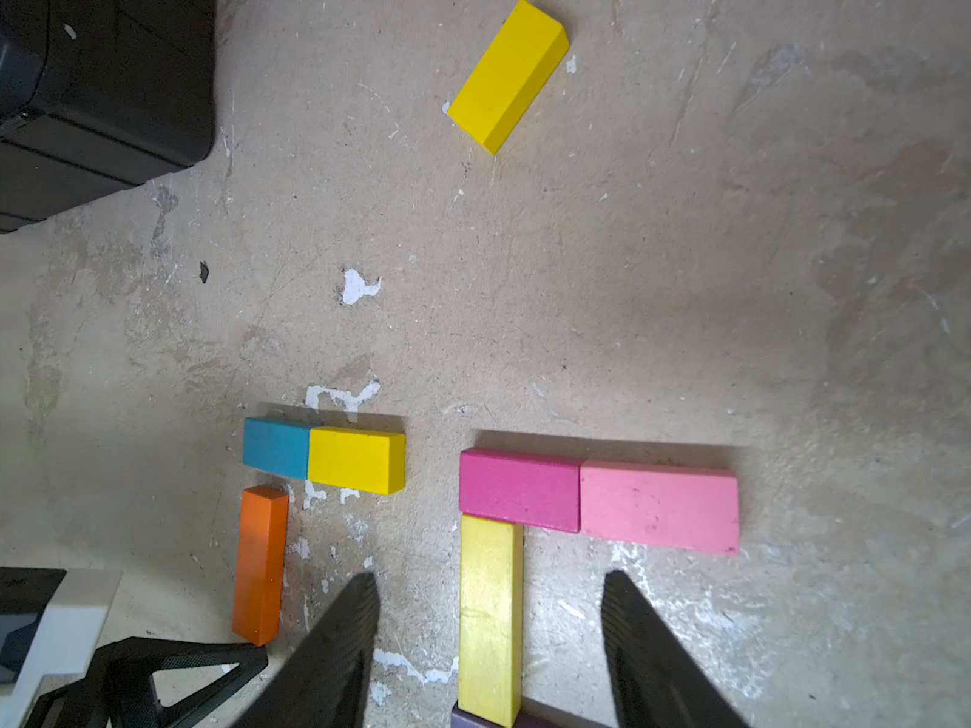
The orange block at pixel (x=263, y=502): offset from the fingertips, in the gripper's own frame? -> Left 144 millimetres / down 105 millimetres / forward 135 millimetres
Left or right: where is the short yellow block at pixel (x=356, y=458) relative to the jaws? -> Left
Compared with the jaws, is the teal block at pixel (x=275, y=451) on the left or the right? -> Left
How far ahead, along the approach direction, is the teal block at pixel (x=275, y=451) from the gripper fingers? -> 146 millimetres
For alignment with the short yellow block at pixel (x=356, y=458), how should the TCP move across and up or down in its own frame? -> Left 74 millimetres / down 62 millimetres
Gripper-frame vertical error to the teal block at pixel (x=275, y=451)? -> Down 75 millimetres
